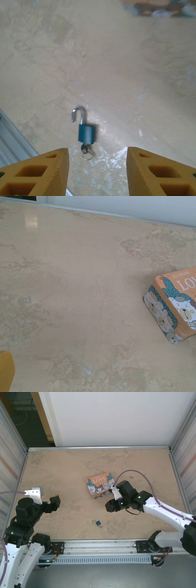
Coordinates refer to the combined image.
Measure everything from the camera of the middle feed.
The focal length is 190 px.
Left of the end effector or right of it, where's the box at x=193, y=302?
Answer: right
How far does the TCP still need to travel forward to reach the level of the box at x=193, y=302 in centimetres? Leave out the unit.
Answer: 24.3
